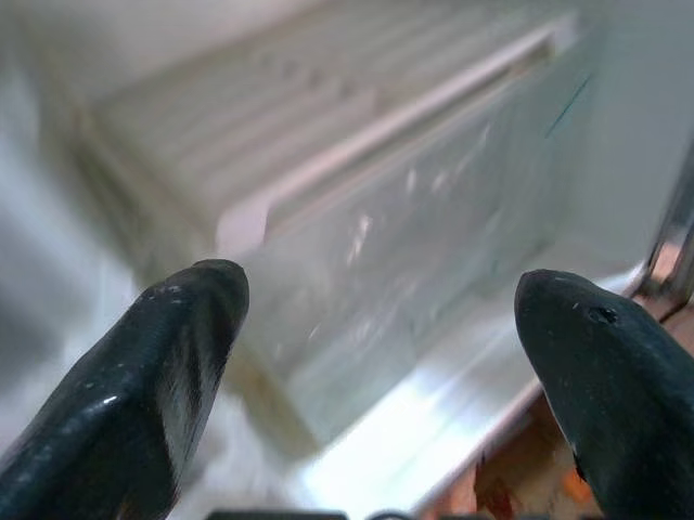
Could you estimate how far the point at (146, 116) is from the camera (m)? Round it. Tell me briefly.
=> Around 0.25 m.
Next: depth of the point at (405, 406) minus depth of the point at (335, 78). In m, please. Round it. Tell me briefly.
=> Around 0.12 m deeper.
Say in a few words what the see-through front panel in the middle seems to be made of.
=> Clear plastic or glass.
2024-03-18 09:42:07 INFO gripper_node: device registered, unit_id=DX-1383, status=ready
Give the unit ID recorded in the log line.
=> DX-1383
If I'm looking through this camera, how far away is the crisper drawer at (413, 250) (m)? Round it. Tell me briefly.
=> 0.31 m, roughly.
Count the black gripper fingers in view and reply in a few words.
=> Two gripper fingers.
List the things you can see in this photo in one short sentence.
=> Two black gripper fingers, a clear drawer or bin with a ribbed white shelf above it, pale walls around it, and a reddish-brown area at the lower right.
